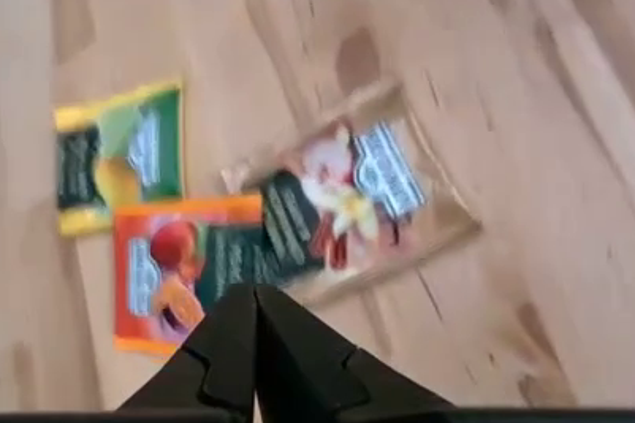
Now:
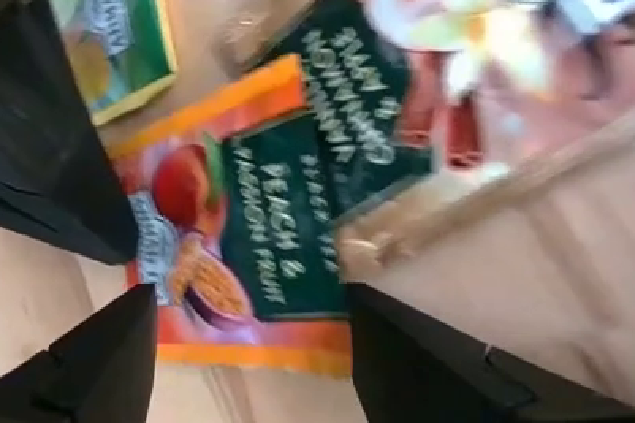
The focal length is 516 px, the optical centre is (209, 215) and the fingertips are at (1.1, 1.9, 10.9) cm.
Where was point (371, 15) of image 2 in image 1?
[303, 186]
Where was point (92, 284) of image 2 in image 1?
[89, 294]
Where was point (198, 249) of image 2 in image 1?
[179, 284]
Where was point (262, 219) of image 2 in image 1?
[224, 276]
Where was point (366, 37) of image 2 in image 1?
[299, 196]
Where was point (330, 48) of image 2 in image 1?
[280, 197]
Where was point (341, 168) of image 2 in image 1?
[277, 259]
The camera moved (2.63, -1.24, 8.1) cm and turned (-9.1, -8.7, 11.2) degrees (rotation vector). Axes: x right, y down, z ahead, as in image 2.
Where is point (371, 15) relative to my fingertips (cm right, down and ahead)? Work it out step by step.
Match in image 1: (303, 186)
Lens distortion: small
Corrected for the turn = (303, 186) rotated by (9.1, 8.7, -11.2) degrees = (374, 73)
Parallax in y = 73 - 15 = 58 px
Pixels from centre = 73 - 215 = -142 px
Depth = (focal length × move down - pixels from centre × move ahead) / parallax = (516 × (-1.24) - (-142) × 8.1) / 58 = (-639.84 - (-1150.2)) / 58 = 510.36 / 58 = 8.8 cm
Right of the camera = (x - centre x) × depth / focal length = (371 - 209) × 8.8 / 516 = 2.8 cm
Down from the camera = (y - centre y) × depth / focal length = (15 - 215) × 8.8 / 516 = -3.4 cm
Offset = (right, down, depth) - fingertips = (2.8, -3.4, 8.8) - (1.1, 1.9, 10.9) = (1.7, -5.3, -2.1) cm
Between the fingers? no
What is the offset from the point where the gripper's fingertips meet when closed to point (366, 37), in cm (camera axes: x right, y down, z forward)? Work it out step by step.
Match in image 1: (299, 196)
Lens distortion: small
Corrected for the turn = (299, 196) rotated by (9.1, 8.7, -11.2) degrees = (371, 84)
Parallax in y = 84 - 37 = 47 px
Pixels from centre = 84 - 215 = -131 px
Depth = (focal length × move down - pixels from centre × move ahead) / parallax = (516 × (-1.24) - (-131) × 8.1) / 47 = (-639.84 - (-1061.1)) / 47 = 421.26 / 47 = 9.0 cm
Right of the camera = (x - centre x) × depth / focal length = (366 - 209) × 9.0 / 516 = 2.7 cm
Down from the camera = (y - centre y) × depth / focal length = (37 - 215) × 9.0 / 516 = -3.1 cm
Offset = (right, down, depth) - fingertips = (2.7, -3.1, 9.0) - (1.1, 1.9, 10.9) = (1.6, -5.0, -1.9) cm
Between the fingers? no
